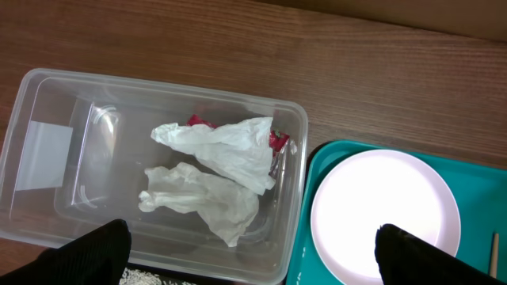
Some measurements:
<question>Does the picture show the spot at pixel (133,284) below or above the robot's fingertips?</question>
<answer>below</answer>
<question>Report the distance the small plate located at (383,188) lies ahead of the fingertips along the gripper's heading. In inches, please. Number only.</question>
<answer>8</answer>
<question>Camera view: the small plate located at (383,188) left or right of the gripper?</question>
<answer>right</answer>
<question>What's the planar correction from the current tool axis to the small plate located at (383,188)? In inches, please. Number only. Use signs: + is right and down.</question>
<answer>7, 5</answer>
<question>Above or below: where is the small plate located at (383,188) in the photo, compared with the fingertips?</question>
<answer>above</answer>
